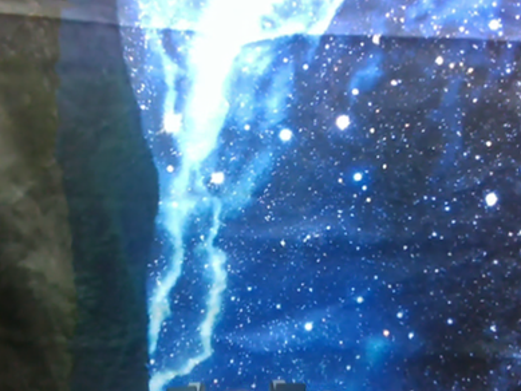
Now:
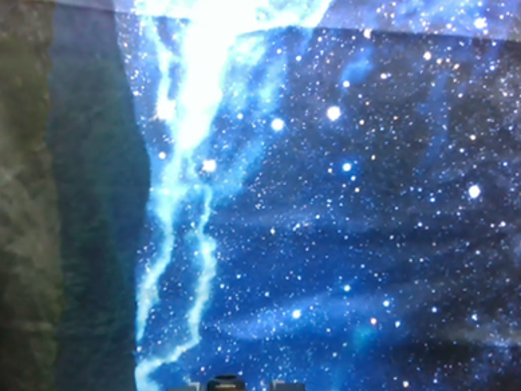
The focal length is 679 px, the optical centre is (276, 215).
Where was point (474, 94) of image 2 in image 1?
[489, 99]
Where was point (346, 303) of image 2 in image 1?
[358, 315]
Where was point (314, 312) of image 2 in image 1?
[326, 324]
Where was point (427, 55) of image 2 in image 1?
[439, 60]
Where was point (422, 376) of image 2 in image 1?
[439, 390]
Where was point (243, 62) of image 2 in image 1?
[248, 72]
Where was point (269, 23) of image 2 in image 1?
[275, 32]
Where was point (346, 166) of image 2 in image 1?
[356, 176]
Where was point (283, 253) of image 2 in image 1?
[293, 265]
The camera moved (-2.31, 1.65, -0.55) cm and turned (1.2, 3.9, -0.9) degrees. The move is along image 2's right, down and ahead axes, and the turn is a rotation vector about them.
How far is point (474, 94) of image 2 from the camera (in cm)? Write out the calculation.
Same point in image 1: (489, 99)
Lens distortion: too large to triangulate
Depth by eye ≈ 44.3 cm
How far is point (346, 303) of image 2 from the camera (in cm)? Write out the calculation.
Same point in image 1: (358, 315)
Lens distortion: small
With the camera's turn undone = (358, 315) rotated by (-1.2, -3.9, 0.9) degrees = (310, 330)
Parallax in x = 310 - 346 = -36 px
Pixels from centre = 310 - 276 = 34 px
Depth = (focal length × move right - pixels from centre × move ahead) / parallax = (679 × (-2.31) - 34 × (-0.55)) / (-36) = (-1568.49 - (-18.7)) / (-36) = -1549.79 / (-36) = 43.0 cm
